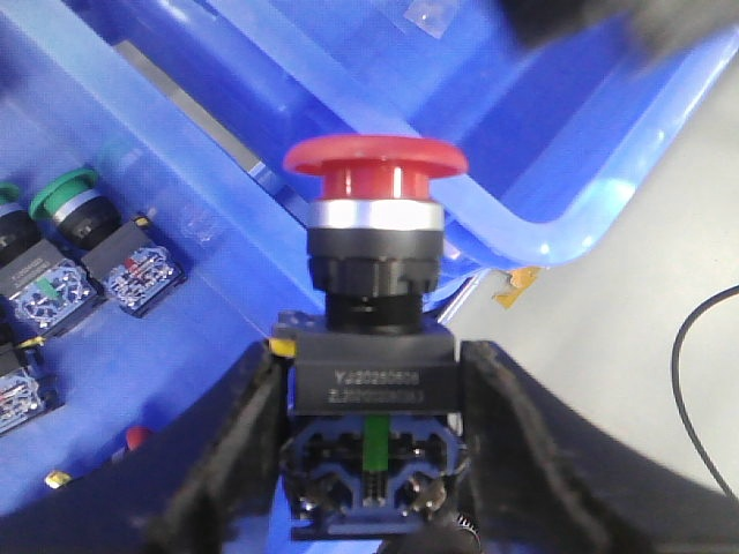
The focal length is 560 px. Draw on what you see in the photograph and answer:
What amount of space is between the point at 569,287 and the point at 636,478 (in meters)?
1.201

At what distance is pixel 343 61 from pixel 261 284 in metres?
0.214

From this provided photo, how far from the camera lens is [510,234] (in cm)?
19.1

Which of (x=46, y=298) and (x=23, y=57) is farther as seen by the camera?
(x=46, y=298)

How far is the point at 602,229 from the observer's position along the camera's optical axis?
0.650 ft

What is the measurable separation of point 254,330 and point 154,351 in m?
0.054

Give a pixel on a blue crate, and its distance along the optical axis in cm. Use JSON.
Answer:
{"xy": [554, 232], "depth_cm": 19.4}

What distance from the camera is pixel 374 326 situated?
105 mm

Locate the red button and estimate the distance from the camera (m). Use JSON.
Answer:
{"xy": [374, 186], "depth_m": 0.101}

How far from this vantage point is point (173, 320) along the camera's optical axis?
31.3 cm

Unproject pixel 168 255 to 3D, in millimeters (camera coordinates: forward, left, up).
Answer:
(293, 104, -2)

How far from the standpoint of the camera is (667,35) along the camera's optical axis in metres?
0.142

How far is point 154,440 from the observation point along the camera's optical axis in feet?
0.249

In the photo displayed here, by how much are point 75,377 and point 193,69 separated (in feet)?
0.570

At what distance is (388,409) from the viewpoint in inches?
4.00

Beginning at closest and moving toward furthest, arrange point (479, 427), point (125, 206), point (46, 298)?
point (479, 427), point (46, 298), point (125, 206)

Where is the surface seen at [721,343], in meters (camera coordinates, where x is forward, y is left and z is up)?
(1.201, -0.737, -0.194)

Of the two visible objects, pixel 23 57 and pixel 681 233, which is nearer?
pixel 23 57

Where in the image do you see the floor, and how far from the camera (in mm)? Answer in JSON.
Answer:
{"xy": [682, 232], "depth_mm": 1255}

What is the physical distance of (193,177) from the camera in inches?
6.92
